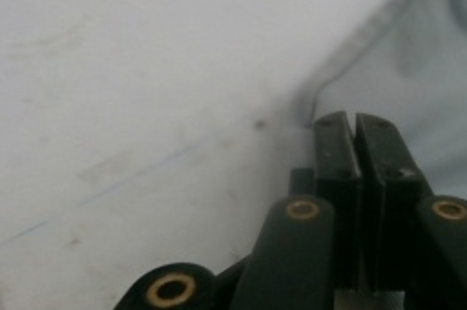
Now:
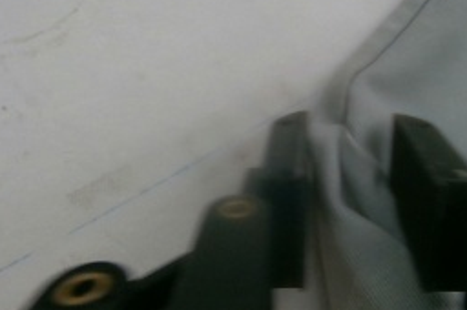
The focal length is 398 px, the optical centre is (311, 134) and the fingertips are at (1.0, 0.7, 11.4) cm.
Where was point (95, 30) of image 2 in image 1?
[105, 34]
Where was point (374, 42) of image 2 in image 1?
[342, 57]
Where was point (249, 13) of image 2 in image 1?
[238, 21]
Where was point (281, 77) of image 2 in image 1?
[264, 77]
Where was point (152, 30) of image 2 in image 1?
[153, 35]
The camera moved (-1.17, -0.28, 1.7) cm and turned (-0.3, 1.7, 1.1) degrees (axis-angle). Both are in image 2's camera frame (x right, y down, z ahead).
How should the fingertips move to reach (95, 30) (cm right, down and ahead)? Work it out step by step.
Match in image 1: (105, 34)
Lens distortion: small
Without the rotation = (105, 34) rotated by (0.3, -1.7, -1.1) degrees = (88, 34)
Parallax in x = 88 - 95 = -7 px, too small to triangulate
Depth by eye ≈ 12.2 cm
Right of the camera = (x - centre x) * depth / focal length = (95 - 311) * 12.2 / 398 = -6.6 cm
Down from the camera = (y - centre y) * depth / focal length = (30 - 134) * 12.2 / 398 = -3.2 cm
From the fingertips = (right, down, depth) - fingertips = (-6.6, -3.2, 12.2) - (1.0, 0.7, 11.4) = (-7.6, -3.9, 0.8) cm
Between the fingers? no
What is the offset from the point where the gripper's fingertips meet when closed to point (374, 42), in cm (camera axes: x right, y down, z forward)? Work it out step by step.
Match in image 1: (342, 57)
Lens distortion: small
Without the rotation = (342, 57) rotated by (0.3, -1.7, -1.1) degrees = (329, 55)
Parallax in x = 329 - 374 = -45 px
Pixels from centre = 329 - 311 = 18 px
Depth = (focal length * move right - pixels from centre * move ahead) / parallax = (398 * (-1.17) - 18 * 1.7) / (-45) = (-465.66 - 30.6) / (-45) = -496.26 / (-45) = 11.0 cm
Right of the camera = (x - centre x) * depth / focal length = (374 - 311) * 11.0 / 398 = 1.7 cm
Down from the camera = (y - centre y) * depth / focal length = (42 - 134) * 11.0 / 398 = -2.5 cm
From the fingertips = (right, down, depth) - fingertips = (1.7, -2.5, 11.0) - (1.0, 0.7, 11.4) = (0.7, -3.2, -0.4) cm
Between the fingers? no
